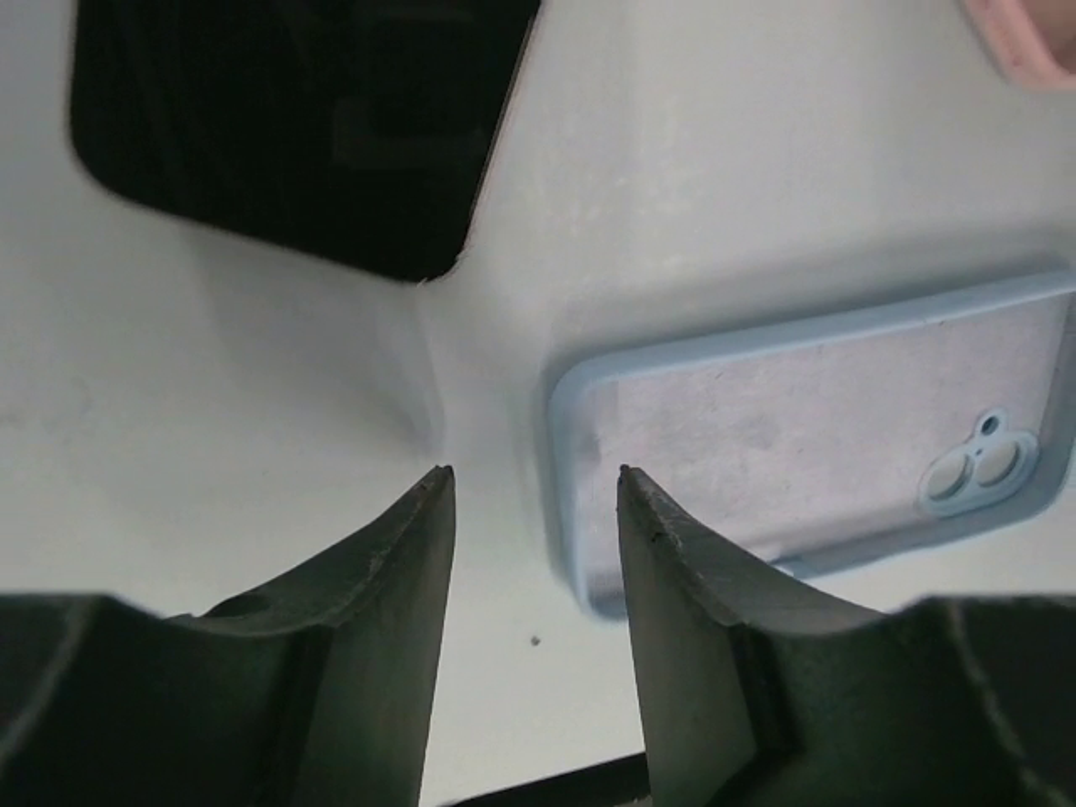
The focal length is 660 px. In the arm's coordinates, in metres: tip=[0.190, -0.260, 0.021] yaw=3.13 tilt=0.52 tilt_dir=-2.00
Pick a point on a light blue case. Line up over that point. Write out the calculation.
Light blue case: at (838, 441)
Going straight down, the gripper lands at: (522, 457)
Gap right in the image ≈ 0.090 m
Gap up in the image ≈ -0.006 m (measured parallel to the ground, though from here the point appears above the landing spot)
Image right, in the arm's axes = (cos(yaw), sin(yaw)) = (cos(3.13), sin(3.13)) = (-1.000, 0.012)
Image up, in the arm's axes = (-sin(yaw), cos(yaw)) = (-0.012, -1.000)
Move = gap right × image right + gap up × image up = 0.090 × (-1.000, 0.012) + (-0.006) × (-0.012, -1.000) = (-0.090, 0.007) m
Goal = tip + move = (0.190, -0.260) + (-0.090, 0.007) = (0.100, -0.253) m
Distance to move = √((-0.090)² + 0.007²) = 0.090 m
Already lined up (within 0.02 m)? 0.090 ≥ 0.02, so no
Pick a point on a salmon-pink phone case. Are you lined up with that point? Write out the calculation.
Salmon-pink phone case: at (1029, 34)
Going straight down, the gripper lands at: (522, 457)
Gap right in the image ≈ 0.108 m
Gap up in the image ≈ 0.093 m
Image right, in the arm's axes = (cos(yaw), sin(yaw)) = (cos(3.13), sin(3.13)) = (-1.000, 0.012)
Image up, in the arm's axes = (-sin(yaw), cos(yaw)) = (-0.012, -1.000)
Move = gap right × image right + gap up × image up = 0.108 × (-1.000, 0.012) + 0.093 × (-0.012, -1.000) = (-0.109, -0.092) m
Goal = tip + move = (0.190, -0.260) + (-0.109, -0.092) = (0.081, -0.352) m
Distance to move = √((-0.109)² + (-0.092)²) = 0.143 m
Lined up (within 0.02 m)? 0.143 ≥ 0.02, so no
